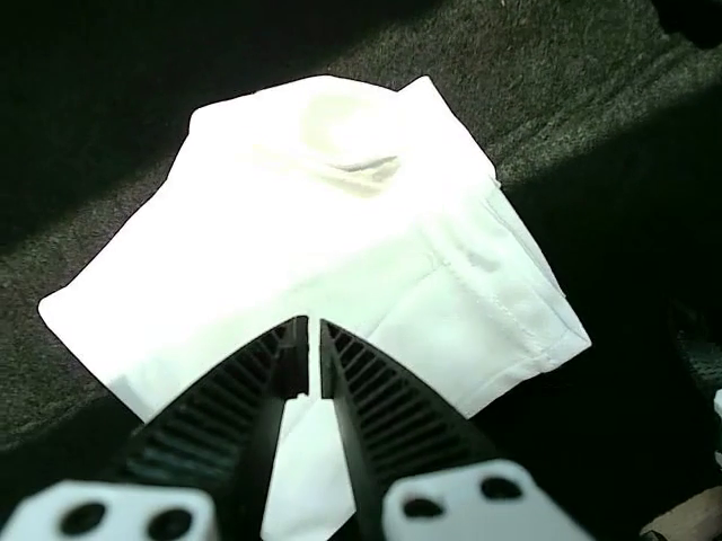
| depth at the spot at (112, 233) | 20.9 centimetres |
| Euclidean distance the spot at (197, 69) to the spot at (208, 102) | 1.2 centimetres |
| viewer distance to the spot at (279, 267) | 20.8 centimetres |
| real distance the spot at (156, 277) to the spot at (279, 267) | 5.1 centimetres |
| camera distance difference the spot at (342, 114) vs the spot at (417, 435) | 10.4 centimetres |
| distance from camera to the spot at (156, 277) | 21.0 centimetres |
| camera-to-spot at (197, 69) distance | 19.3 centimetres |
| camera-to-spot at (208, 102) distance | 19.5 centimetres |
